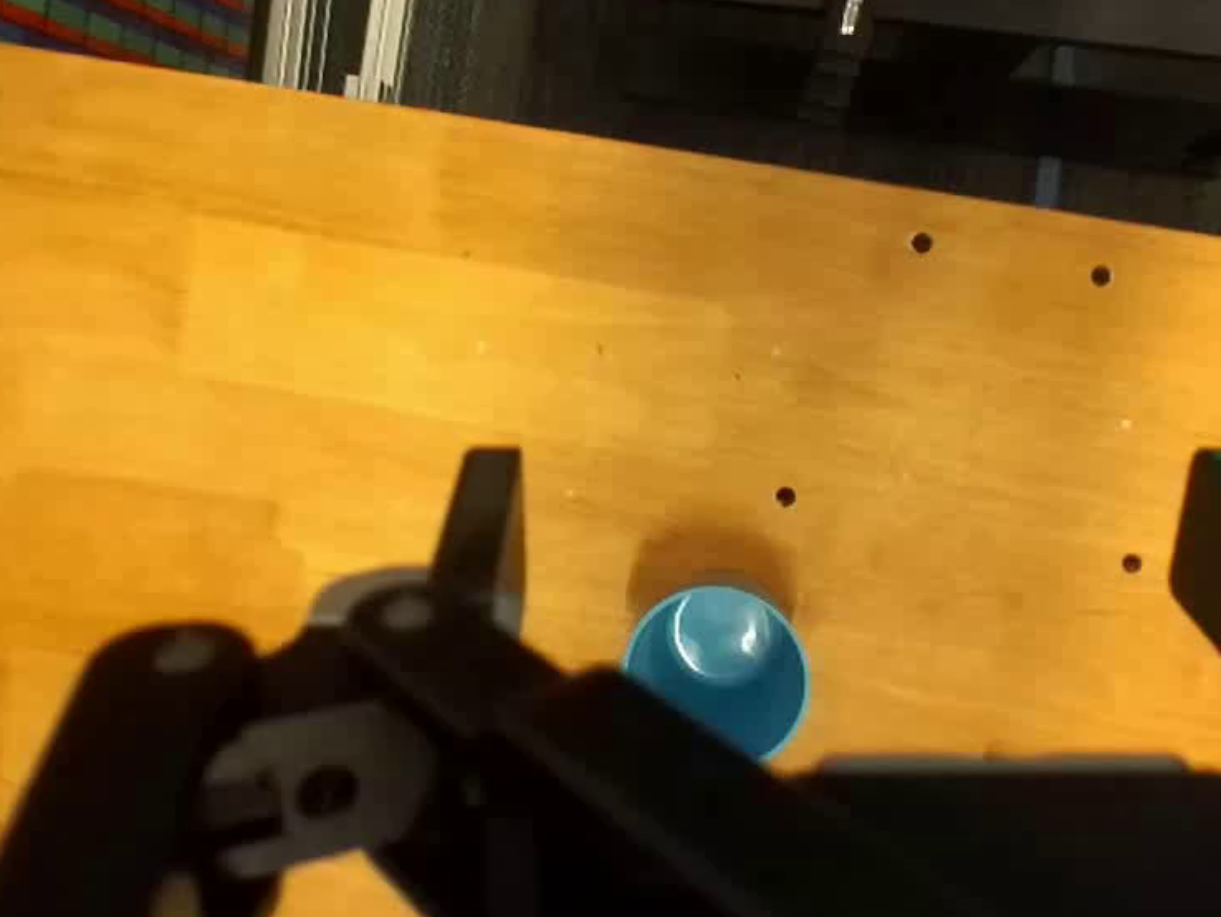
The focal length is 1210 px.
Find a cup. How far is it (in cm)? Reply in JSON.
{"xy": [730, 661], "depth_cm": 56.2}
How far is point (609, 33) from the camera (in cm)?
128.9
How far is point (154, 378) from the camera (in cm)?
60.3
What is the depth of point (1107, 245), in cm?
54.0
